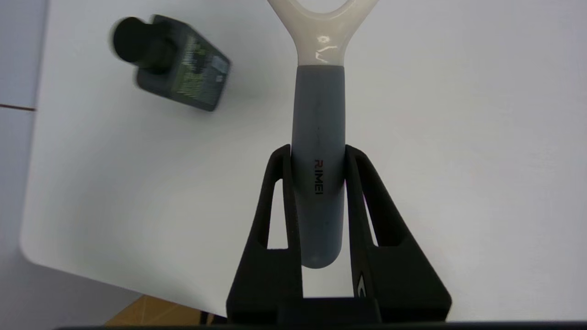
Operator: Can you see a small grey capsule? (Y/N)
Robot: N
Operator: Which is at less depth: the surface at (312, 104) or the surface at (102, 57)?
Robot: The surface at (312, 104) is closer to the camera.
Operator: Now find how far the surface at (206, 283) is from the surface at (520, 277).
Robot: Close to 0.350 meters.
Operator: The peeler at (318, 137) is how far from the camera?
Robot: Approximately 0.112 meters.
